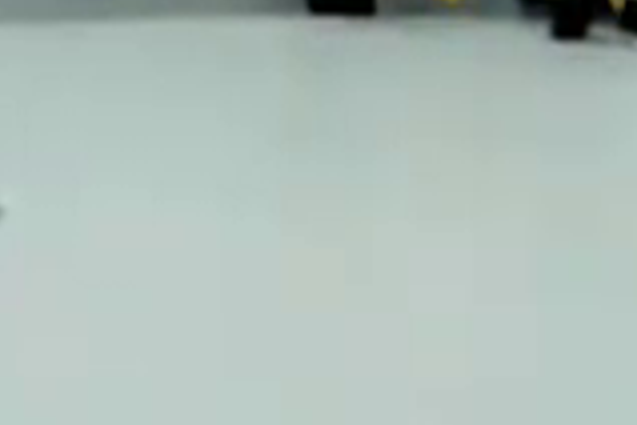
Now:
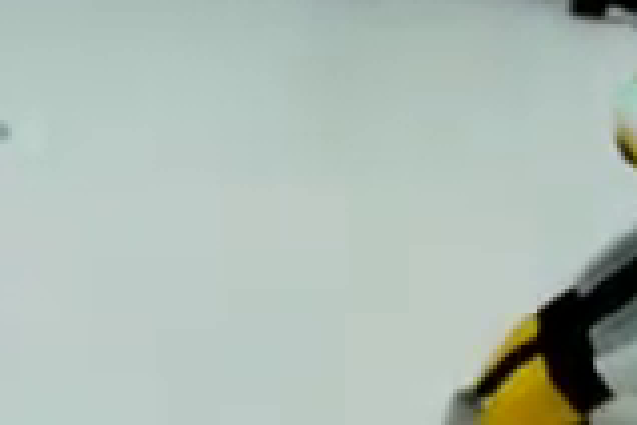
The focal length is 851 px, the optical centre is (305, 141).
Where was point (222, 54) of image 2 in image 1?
[204, 113]
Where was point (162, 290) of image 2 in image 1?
[151, 359]
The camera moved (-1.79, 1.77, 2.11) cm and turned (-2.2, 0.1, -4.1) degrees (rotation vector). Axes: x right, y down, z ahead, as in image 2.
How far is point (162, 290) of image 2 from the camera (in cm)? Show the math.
In image 1: (151, 359)
Lens distortion: too large to triangulate
Depth ≈ 40.7 cm
